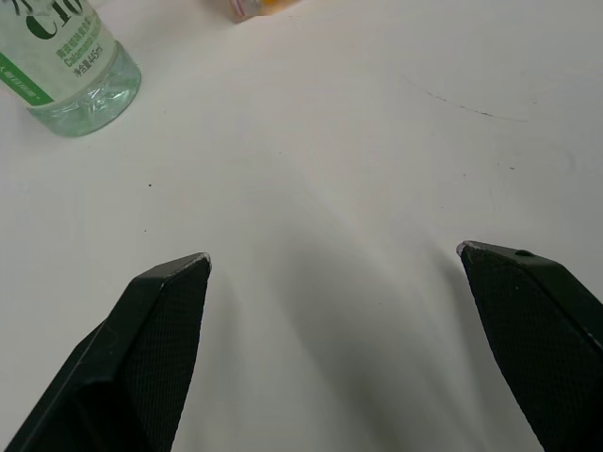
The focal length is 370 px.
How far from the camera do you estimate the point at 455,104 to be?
146 mm

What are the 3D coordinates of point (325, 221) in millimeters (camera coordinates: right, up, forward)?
(9, 1, 134)

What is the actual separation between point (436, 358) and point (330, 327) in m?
0.032

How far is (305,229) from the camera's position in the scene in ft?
0.443

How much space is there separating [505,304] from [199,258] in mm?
74

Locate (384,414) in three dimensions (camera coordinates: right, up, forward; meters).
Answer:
(0.023, -0.052, 0.099)

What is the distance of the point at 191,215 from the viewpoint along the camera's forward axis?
152 millimetres

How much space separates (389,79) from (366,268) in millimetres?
90

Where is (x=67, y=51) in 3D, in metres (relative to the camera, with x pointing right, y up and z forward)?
(-0.105, 0.078, 0.164)

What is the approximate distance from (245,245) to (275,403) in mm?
56

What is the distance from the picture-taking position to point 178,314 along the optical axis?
0.077m

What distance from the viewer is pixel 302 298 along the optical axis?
12.2 centimetres

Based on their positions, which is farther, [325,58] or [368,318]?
[325,58]

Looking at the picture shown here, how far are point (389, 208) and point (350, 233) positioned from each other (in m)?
0.017

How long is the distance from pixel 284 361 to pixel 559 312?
75mm

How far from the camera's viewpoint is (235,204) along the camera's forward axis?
0.149 meters

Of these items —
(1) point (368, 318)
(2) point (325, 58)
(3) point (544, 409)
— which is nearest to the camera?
(3) point (544, 409)

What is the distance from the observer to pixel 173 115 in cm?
19.1

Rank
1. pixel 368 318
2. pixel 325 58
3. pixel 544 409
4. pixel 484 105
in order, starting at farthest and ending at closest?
pixel 325 58, pixel 484 105, pixel 368 318, pixel 544 409

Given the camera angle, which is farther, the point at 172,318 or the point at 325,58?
the point at 325,58

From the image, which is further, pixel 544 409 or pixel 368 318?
pixel 368 318

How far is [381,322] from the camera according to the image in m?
0.112

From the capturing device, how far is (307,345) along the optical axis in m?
0.114
